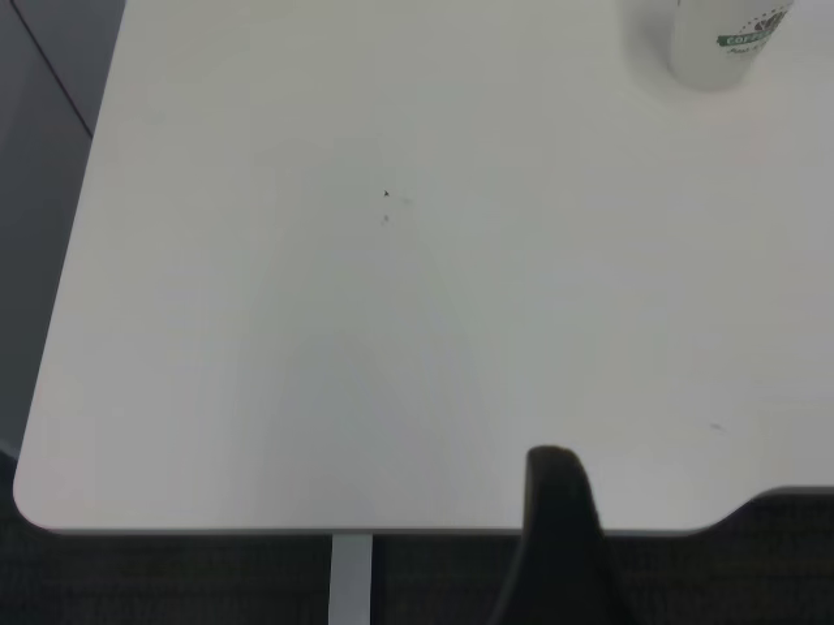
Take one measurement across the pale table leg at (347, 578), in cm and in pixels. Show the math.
Actual span ≈ 6.4 cm
Opposite edges: (329, 578), (370, 580)
Span in pixels = √((370 − 329)² + (580 − 578)²) = 41 px
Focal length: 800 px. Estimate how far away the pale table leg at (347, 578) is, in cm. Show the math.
Depth = focal length × actual span ÷ span in pixels = 800 × 6.4 ÷ 41 = 124.9 cm
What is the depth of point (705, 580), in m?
1.259
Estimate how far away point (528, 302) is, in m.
0.531
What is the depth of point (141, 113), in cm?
61.5
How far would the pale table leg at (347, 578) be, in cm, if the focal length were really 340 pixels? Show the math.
Depth = focal length × actual span ÷ span in pixels = 340 × 6.4 ÷ 41 = 53.1 cm
